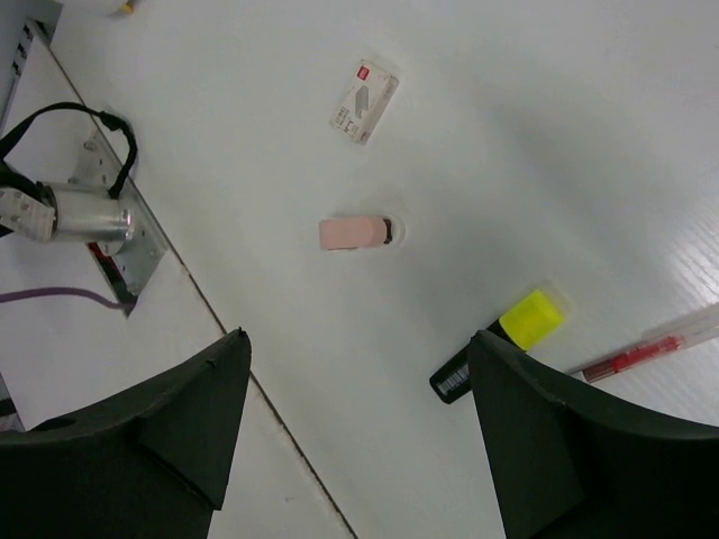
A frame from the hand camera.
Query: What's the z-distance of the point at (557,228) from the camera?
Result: The depth is 0.280 metres.
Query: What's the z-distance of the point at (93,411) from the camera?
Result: The depth is 0.082 metres.
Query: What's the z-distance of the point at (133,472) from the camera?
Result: The depth is 0.073 metres.
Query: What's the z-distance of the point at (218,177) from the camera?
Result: The depth is 0.439 metres.
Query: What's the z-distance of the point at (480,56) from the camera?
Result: The depth is 0.296 metres.
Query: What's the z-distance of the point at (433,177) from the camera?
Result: The depth is 0.321 metres.
